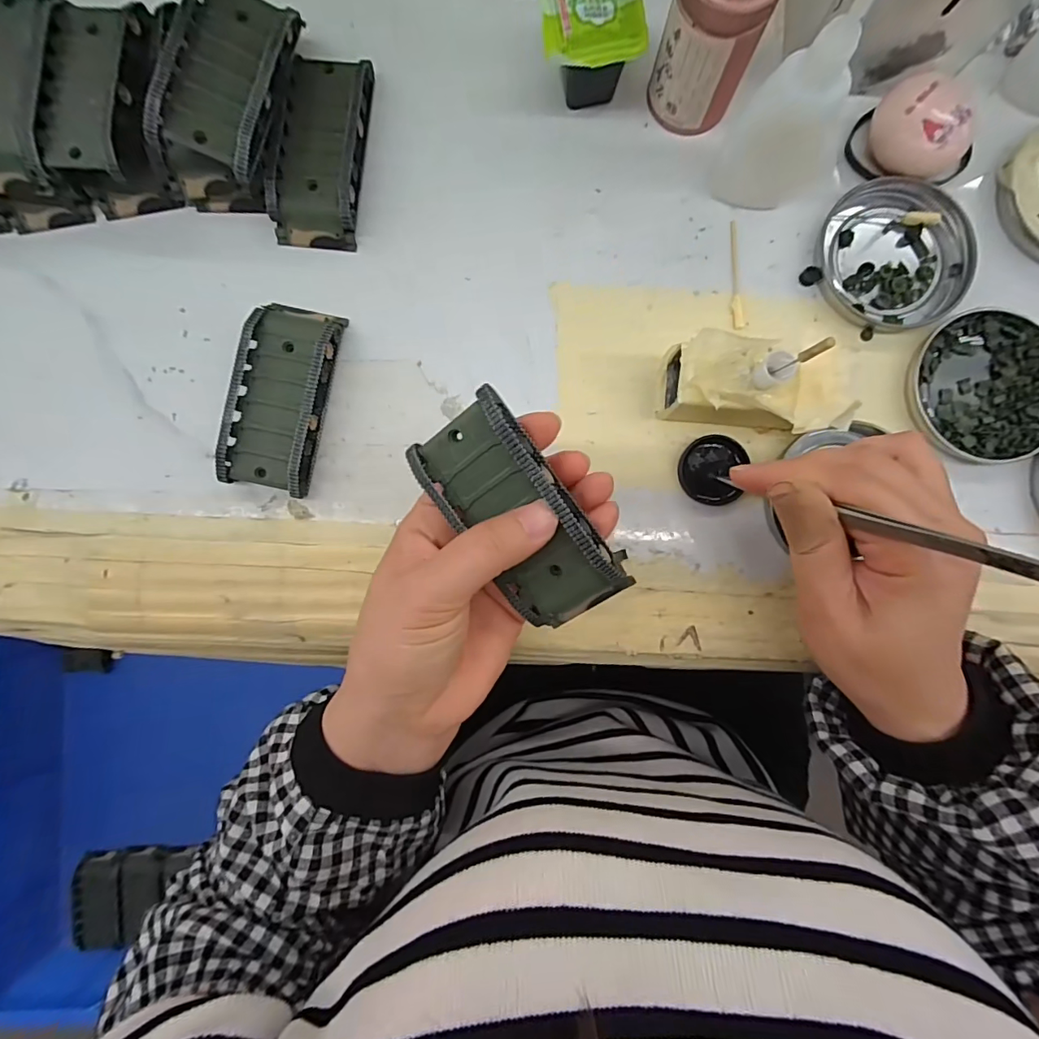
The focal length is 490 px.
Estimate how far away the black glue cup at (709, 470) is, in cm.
25.7
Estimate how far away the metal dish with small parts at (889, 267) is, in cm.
25.9
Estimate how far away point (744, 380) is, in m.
0.223
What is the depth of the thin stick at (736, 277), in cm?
26.2
